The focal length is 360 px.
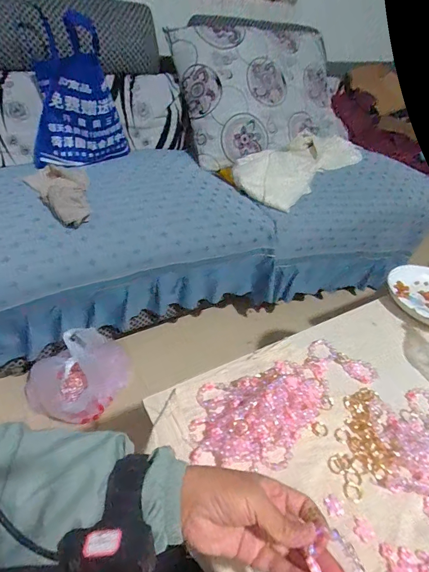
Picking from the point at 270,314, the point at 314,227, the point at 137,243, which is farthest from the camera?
the point at 270,314

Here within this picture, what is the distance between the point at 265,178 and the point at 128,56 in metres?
0.700

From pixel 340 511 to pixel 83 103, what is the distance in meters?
1.146

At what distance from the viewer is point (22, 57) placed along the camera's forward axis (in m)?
1.183

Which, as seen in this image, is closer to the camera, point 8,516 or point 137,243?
point 8,516

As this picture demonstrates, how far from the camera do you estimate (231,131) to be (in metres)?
1.352

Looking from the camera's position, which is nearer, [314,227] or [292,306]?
[314,227]

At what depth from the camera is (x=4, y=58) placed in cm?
117.1

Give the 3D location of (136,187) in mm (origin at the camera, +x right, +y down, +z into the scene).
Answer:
(-246, -308, 1112)

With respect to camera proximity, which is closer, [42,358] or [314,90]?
[42,358]

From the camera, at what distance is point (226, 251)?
3.669 feet

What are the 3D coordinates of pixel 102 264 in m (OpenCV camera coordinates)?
(-0.300, -0.058, 0.949)

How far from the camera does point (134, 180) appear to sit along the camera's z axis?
1.140 metres

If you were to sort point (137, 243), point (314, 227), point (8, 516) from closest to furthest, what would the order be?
point (8, 516) < point (137, 243) < point (314, 227)

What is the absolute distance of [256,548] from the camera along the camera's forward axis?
31.9 centimetres

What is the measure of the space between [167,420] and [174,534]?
212 mm

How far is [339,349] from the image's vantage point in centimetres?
64.3

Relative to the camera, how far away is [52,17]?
110.6 cm

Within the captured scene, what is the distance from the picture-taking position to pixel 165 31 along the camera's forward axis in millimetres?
1377

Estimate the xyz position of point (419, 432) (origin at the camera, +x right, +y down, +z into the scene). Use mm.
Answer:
(306, 219, 530)

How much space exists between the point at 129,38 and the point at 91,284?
93.3 cm

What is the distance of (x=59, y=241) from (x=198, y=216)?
41.0cm

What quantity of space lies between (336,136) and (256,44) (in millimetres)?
480
